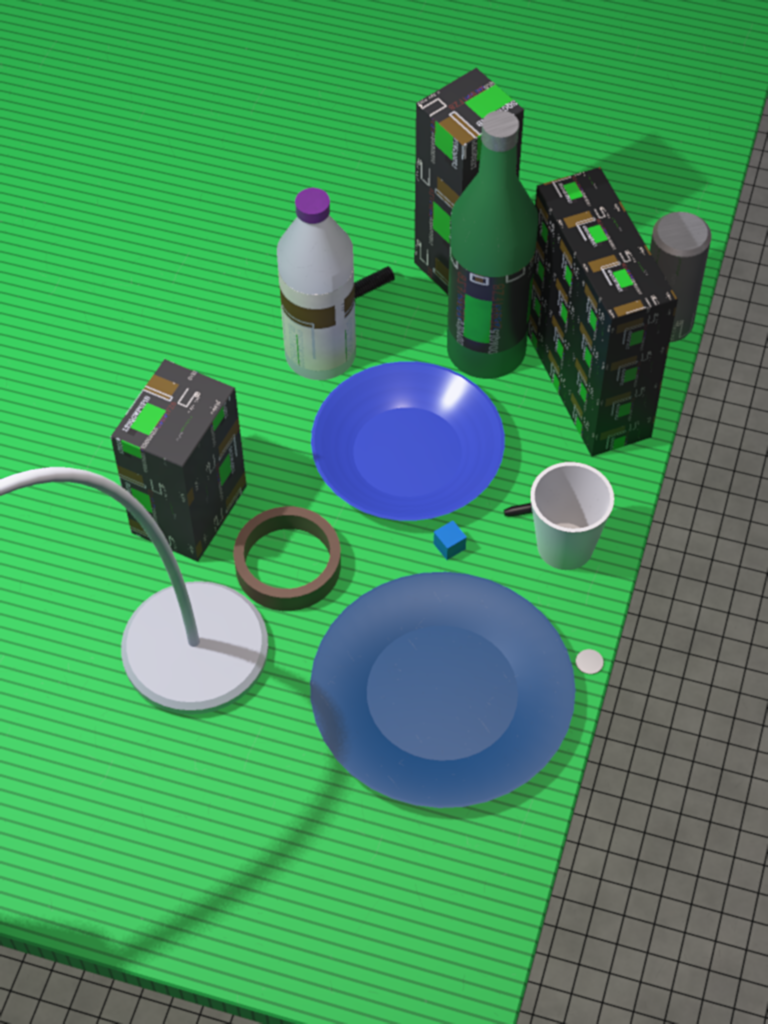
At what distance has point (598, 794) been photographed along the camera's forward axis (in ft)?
7.861

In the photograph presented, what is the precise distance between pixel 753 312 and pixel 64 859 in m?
1.538

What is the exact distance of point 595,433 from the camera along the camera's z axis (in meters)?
1.774

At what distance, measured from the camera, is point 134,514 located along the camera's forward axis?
147.2 centimetres

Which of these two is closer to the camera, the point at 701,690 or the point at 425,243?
the point at 425,243

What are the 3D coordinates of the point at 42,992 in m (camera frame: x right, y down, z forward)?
(-0.393, 0.552, 2.267)

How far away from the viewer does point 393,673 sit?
66.25 inches

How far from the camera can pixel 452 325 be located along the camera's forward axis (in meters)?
1.821

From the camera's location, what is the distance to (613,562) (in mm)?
1746

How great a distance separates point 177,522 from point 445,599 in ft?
0.793

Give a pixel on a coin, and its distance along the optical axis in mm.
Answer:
(589, 662), 1690 mm

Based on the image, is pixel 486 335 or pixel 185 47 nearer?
pixel 486 335

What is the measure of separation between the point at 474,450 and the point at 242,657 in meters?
0.298

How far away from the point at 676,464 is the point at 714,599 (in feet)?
0.697

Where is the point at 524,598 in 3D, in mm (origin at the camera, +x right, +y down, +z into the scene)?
(122, 75, 1709)

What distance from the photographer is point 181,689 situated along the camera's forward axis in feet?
5.446

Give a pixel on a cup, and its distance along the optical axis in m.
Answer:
[571, 508], 1.747 m

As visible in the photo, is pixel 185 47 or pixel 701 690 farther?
pixel 701 690

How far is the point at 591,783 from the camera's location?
240.4 cm
